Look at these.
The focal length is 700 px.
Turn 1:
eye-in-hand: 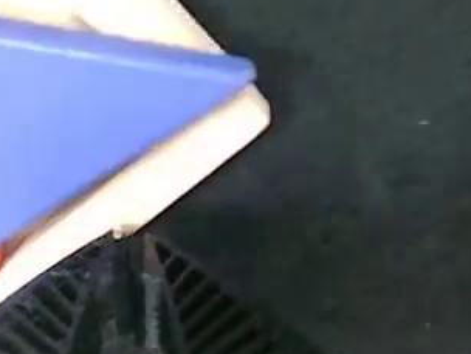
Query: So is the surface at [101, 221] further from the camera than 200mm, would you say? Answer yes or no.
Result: No.
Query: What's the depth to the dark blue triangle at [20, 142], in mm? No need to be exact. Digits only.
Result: 110
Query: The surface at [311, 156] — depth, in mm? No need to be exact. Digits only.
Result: 125
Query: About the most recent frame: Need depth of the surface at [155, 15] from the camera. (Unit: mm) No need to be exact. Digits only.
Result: 109
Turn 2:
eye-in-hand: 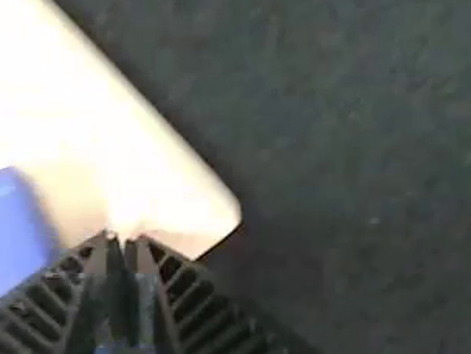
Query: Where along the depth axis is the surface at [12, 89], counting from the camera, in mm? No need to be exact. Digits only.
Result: 117
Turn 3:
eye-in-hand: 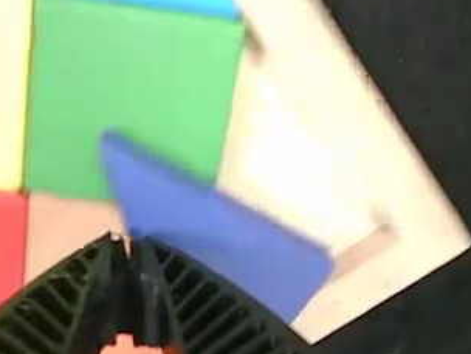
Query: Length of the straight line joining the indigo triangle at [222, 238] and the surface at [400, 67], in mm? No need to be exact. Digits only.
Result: 46
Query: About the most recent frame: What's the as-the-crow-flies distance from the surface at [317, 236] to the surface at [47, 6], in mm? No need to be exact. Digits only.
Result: 70
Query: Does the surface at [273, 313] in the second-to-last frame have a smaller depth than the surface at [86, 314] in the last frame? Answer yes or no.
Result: No.
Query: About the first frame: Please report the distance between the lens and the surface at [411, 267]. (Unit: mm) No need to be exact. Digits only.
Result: 138
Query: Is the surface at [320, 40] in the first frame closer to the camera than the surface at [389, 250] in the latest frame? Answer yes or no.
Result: Yes.
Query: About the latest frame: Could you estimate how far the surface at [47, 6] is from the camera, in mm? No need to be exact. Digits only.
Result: 118
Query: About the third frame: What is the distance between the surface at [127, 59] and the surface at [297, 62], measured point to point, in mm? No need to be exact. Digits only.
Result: 31
